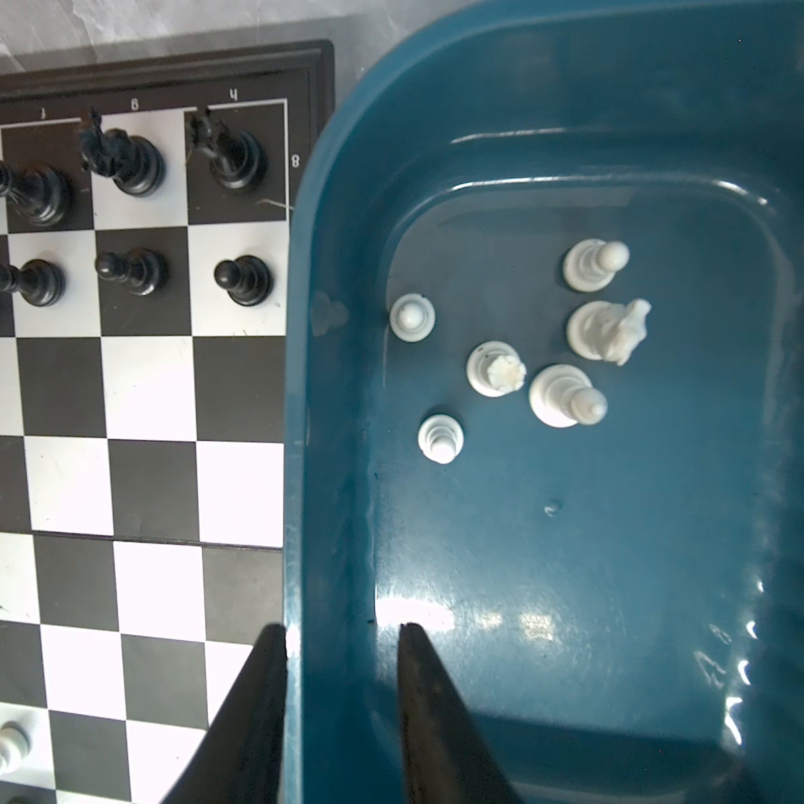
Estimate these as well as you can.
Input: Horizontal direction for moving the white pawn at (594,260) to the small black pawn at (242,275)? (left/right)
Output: left
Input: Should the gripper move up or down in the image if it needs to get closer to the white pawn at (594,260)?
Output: up
